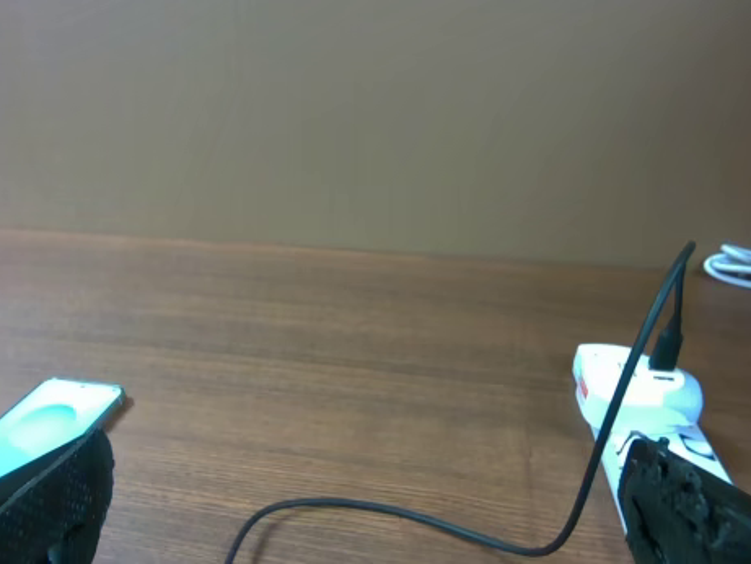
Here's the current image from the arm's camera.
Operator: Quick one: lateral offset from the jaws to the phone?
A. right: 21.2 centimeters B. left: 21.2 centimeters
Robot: B. left: 21.2 centimeters
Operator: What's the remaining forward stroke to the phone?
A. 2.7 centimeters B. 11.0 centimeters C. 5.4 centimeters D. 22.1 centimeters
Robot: D. 22.1 centimeters
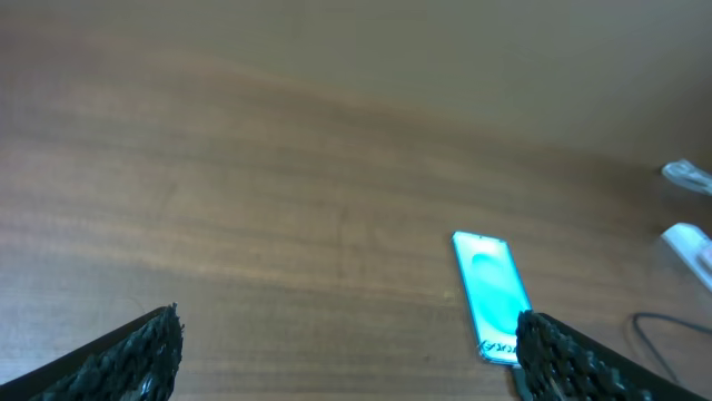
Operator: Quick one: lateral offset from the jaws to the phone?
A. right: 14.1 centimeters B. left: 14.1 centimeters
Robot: A. right: 14.1 centimeters
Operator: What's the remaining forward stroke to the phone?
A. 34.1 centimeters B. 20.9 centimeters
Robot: B. 20.9 centimeters
